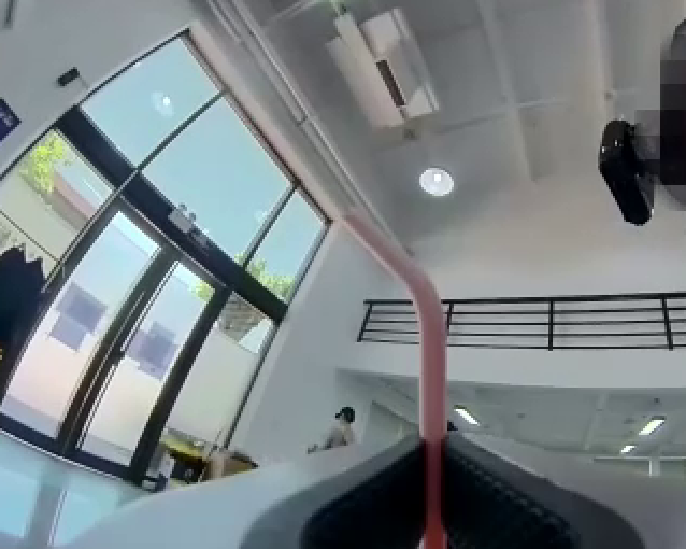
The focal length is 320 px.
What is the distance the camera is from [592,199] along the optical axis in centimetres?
426.1

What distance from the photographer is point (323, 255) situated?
5111mm

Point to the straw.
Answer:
[435,446]

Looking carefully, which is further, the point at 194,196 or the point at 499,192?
the point at 499,192

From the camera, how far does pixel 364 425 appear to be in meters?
5.636

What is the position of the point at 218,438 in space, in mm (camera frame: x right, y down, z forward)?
(-1623, 1991, 3864)

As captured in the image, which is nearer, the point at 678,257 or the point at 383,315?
the point at 678,257

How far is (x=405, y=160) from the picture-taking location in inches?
226.23

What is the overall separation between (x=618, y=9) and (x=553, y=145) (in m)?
2.338

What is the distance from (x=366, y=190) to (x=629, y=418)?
6159 mm

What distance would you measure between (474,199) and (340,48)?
11.911ft

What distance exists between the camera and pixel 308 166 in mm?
4749

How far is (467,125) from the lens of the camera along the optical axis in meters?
4.748

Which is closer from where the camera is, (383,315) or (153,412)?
(153,412)

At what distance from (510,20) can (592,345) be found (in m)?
4.522

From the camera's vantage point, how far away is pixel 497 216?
5239 millimetres

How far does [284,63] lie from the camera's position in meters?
4.168

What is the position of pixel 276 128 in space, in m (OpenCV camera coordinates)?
(-0.957, -1.955, 4.302)
